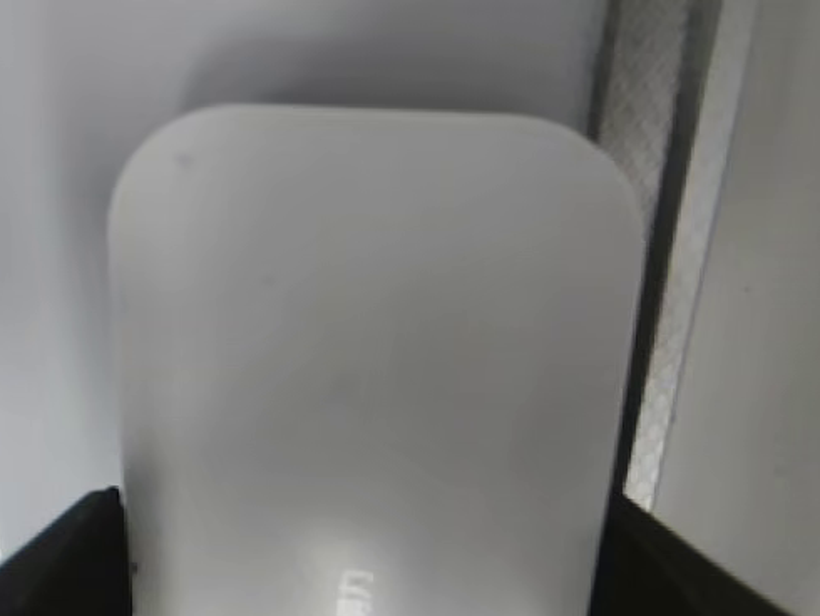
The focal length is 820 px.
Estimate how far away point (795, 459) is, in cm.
14.2
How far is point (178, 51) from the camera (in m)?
0.118
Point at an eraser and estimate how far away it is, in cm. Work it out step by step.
Position in the image: (363, 385)
Edges: (123, 454), (613, 454)
Size in the image = 613 − 123 = 490 px
Physical size ≈ 6.0 cm
Distance from the camera = focal length × physical size / size in the image = 820 × 6.0 / 490 = 10.0 cm
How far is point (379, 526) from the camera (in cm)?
10.0
